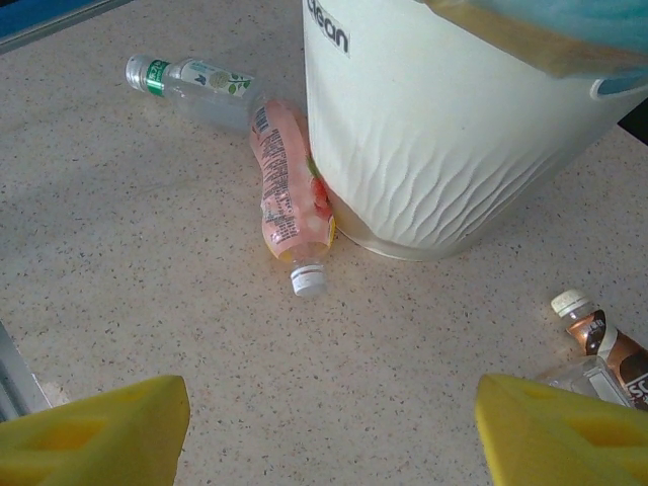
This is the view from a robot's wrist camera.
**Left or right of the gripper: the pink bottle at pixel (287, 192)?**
left

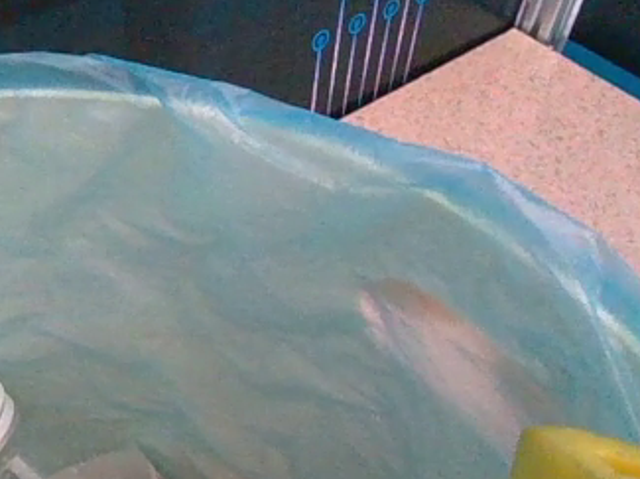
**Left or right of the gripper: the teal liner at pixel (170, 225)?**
left

